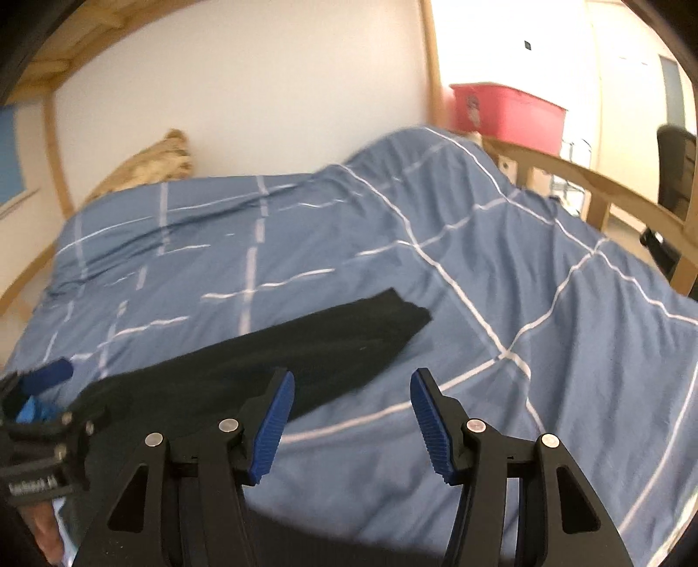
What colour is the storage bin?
The storage bin is red.
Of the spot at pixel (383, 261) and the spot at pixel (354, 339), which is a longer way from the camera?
When the spot at pixel (383, 261) and the spot at pixel (354, 339) are compared by camera distance, the farther is the spot at pixel (383, 261).
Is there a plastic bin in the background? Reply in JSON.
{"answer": "yes"}
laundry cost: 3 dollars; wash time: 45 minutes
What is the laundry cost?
The laundry cost is 3 dollars.
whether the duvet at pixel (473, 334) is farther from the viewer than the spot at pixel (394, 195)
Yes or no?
No.
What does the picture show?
Black gripper fingers with blue pads are in front of a bed with a blue, white-lined cover and a dark cloth lying on it.
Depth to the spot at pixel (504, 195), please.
From where the picture was taken, the spot at pixel (504, 195) is about 23.2 in away.
